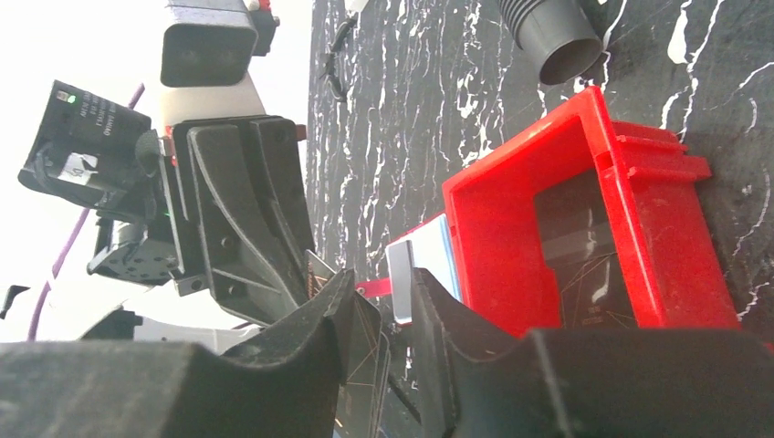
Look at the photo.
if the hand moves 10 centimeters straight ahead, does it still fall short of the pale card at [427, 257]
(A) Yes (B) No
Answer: A
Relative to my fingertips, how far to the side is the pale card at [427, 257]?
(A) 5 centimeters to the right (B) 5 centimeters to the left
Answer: A
